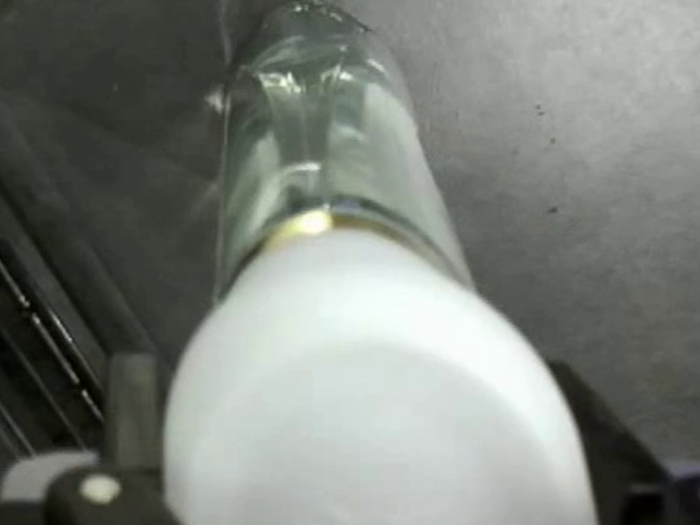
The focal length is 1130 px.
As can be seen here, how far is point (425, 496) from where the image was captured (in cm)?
13.4

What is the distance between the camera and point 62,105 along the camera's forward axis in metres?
0.324

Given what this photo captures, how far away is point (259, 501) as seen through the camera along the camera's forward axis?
0.132m

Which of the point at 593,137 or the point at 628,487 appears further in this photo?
the point at 593,137

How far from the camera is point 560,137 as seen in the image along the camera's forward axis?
13.42 inches

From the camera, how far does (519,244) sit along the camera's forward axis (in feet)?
1.153

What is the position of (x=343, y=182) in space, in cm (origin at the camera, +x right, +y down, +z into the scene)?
(-0.1, -1.2, 17.4)

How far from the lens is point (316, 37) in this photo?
0.287 m

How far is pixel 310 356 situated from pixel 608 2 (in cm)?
22.5

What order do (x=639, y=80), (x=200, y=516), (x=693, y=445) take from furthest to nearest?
1. (x=693, y=445)
2. (x=639, y=80)
3. (x=200, y=516)

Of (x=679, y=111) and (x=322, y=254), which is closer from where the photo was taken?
(x=322, y=254)

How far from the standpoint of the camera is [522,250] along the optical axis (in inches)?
13.87

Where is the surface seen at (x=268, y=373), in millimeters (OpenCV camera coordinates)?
(-9, 13, 131)

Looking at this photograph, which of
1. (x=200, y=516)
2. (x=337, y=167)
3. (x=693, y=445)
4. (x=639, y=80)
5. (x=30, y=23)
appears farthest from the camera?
(x=693, y=445)

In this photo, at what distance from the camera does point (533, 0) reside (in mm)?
326

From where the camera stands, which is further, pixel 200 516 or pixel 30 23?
pixel 30 23

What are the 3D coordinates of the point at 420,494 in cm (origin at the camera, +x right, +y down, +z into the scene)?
(0.8, 2.7, 13.3)

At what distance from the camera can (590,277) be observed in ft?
1.172

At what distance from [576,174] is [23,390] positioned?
0.170m

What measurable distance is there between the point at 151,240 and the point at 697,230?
160mm

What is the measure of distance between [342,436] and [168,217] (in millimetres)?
216

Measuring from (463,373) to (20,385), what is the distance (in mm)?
197

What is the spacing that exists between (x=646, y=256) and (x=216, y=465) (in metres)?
0.247
